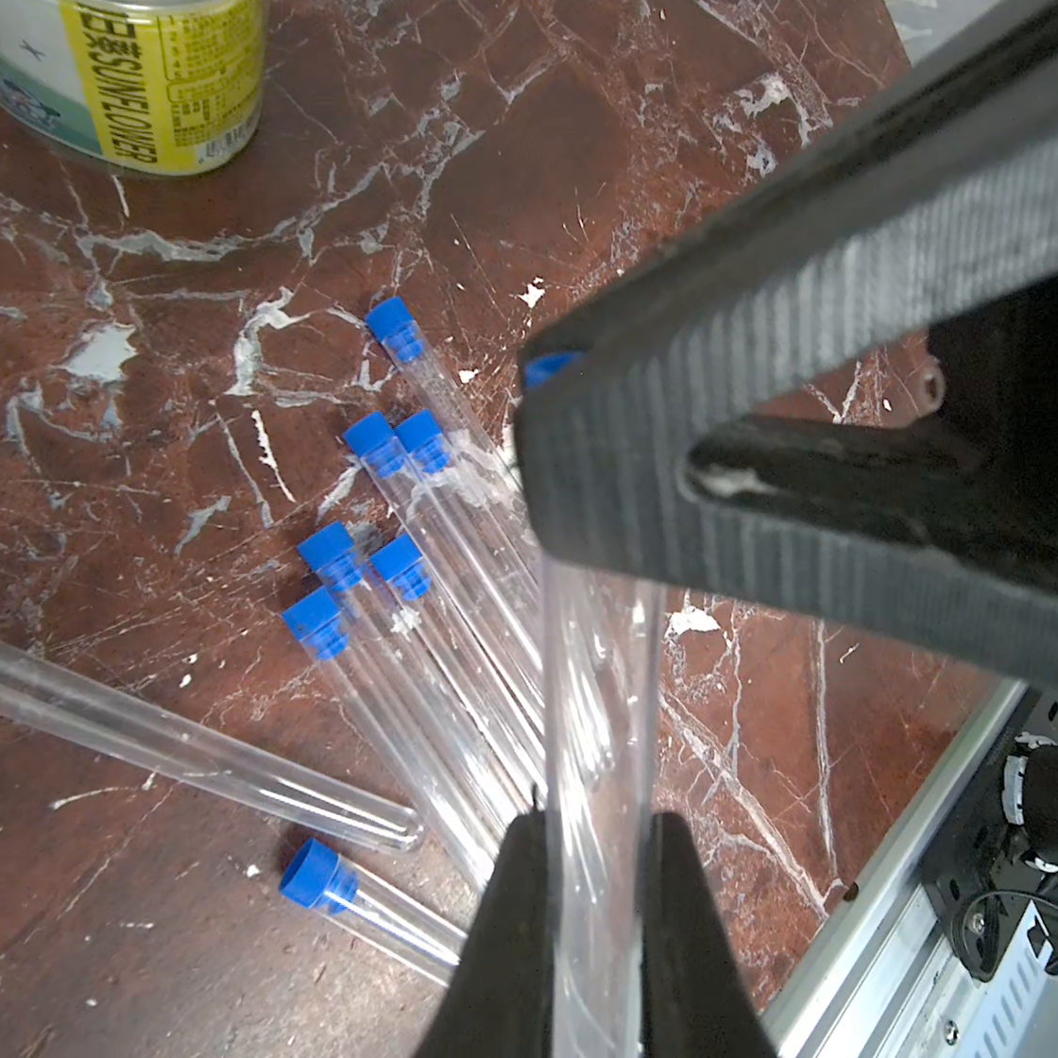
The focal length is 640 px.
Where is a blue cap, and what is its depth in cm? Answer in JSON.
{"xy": [323, 878], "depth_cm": 19.5}
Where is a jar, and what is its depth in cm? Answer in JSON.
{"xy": [109, 21], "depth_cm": 15.8}
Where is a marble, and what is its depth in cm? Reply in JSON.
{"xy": [40, 366], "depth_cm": 19.2}
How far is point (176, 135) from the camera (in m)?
0.201
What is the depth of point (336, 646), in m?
0.209
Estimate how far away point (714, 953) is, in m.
0.068
